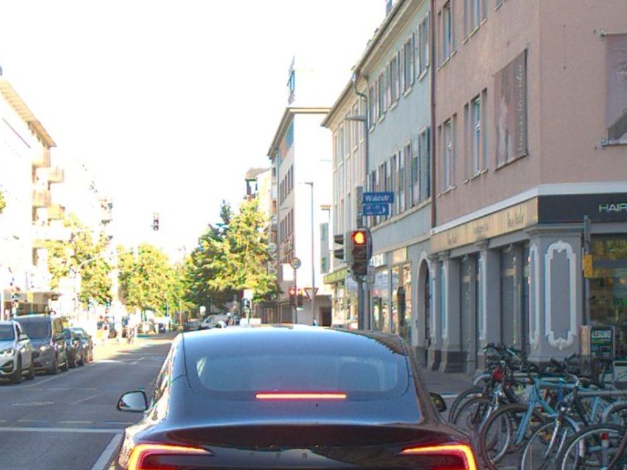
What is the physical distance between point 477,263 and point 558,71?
8.59 m

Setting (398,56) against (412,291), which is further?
(398,56)

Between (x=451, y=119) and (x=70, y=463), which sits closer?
(x=70, y=463)

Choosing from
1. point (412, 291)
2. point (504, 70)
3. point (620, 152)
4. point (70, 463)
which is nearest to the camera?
point (70, 463)

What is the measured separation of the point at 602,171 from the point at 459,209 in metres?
9.20

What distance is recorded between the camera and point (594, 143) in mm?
27544

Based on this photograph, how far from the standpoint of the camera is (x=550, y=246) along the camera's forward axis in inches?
1085

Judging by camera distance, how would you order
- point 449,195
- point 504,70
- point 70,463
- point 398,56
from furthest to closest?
point 398,56
point 449,195
point 504,70
point 70,463

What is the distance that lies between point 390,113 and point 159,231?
18798mm

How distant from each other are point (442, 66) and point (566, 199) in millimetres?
12131

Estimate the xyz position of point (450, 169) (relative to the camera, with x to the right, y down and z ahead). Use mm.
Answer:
(3851, -1745, 38618)

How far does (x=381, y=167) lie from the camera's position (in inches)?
2032

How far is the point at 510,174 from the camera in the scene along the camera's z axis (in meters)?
30.5

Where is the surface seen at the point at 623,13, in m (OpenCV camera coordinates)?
(6.13, -4.15, 27.43)

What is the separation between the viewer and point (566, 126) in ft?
90.9

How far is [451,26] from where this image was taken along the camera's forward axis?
38.8m

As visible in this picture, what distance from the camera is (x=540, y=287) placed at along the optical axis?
2768cm

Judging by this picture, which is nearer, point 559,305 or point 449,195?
point 559,305

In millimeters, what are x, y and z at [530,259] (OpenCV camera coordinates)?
(4449, 498, 28096)

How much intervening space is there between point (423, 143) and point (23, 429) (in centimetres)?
2570

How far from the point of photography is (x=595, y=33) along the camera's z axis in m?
27.7

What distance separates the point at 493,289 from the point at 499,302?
0.35 meters

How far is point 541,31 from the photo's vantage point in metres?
27.9
